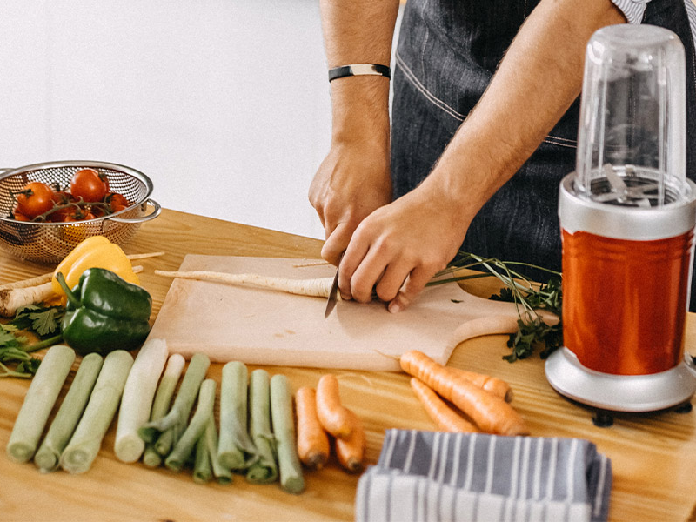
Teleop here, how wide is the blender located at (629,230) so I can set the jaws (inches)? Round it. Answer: My estimate is 5 inches.
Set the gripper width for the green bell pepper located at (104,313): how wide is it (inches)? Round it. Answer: Around 3 inches, I'd say.
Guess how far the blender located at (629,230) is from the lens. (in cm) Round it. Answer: It's roughly 107 centimeters from the lens.
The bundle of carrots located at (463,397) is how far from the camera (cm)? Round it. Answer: The bundle of carrots located at (463,397) sits about 114 centimeters away.
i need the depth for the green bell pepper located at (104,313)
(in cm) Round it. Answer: Close to 122 centimeters.
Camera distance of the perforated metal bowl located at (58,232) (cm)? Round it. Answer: It's roughly 140 centimeters from the lens.
